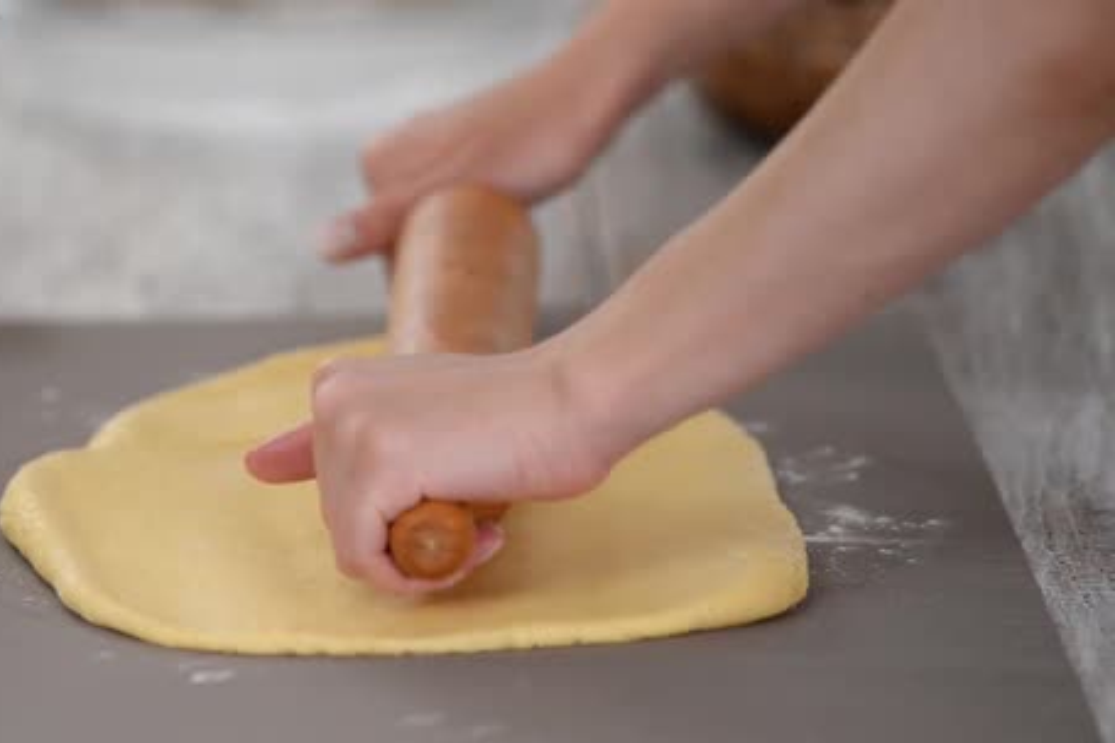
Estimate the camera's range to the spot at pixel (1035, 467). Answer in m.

Approx. 1.45 m

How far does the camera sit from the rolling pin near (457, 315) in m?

Approx. 1.41 m

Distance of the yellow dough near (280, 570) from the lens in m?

Approx. 1.32 m

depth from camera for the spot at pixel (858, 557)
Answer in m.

Approx. 1.35 m

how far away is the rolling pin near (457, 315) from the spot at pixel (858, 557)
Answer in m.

Approx. 0.20 m

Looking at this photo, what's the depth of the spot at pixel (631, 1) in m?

Approx. 1.59 m

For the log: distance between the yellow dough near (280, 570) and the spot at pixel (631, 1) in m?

Approx. 0.40 m

